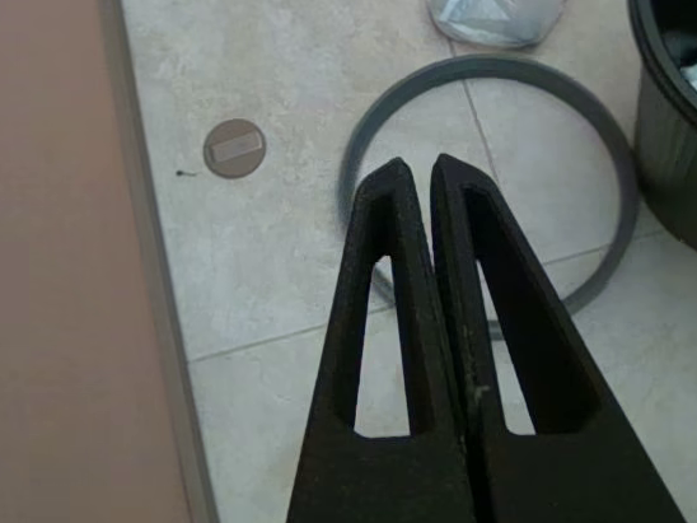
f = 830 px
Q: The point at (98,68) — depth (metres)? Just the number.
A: 0.662
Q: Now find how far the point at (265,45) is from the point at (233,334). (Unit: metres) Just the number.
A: 0.267
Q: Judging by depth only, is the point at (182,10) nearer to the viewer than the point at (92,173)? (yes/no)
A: No
